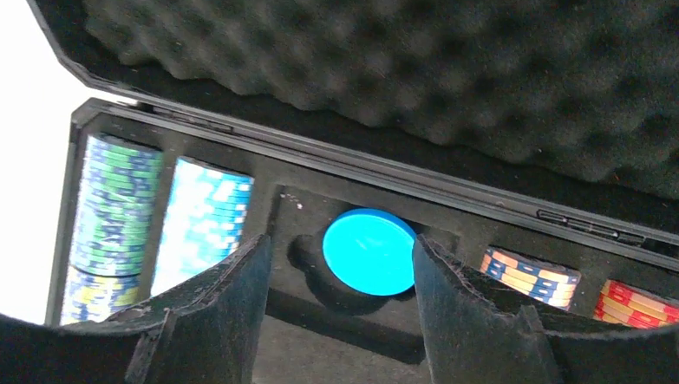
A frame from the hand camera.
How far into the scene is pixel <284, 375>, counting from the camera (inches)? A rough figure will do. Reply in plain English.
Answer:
Looking through the camera, pixel <284, 375> is about 8 inches away.
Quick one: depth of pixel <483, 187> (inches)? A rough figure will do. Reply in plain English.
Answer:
The camera depth at pixel <483, 187> is 6 inches.
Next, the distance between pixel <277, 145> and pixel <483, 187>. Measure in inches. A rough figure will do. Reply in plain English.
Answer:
Taking depth into account, pixel <277, 145> and pixel <483, 187> are 4 inches apart.
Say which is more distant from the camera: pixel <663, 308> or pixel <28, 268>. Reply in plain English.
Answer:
As for pixel <663, 308> and pixel <28, 268>, the farther away is pixel <28, 268>.
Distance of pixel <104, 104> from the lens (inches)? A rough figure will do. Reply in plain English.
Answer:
The range from the camera to pixel <104, 104> is 8 inches.
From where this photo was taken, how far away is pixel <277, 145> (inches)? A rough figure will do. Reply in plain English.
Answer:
Relative to the camera, pixel <277, 145> sits at a depth of 7 inches.
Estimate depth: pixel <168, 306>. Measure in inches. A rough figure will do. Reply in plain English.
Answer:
Seen from the camera, pixel <168, 306> lies at a depth of 3 inches.
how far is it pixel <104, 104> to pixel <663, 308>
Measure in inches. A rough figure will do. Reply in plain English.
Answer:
Between pixel <104, 104> and pixel <663, 308>, the distance is 11 inches.
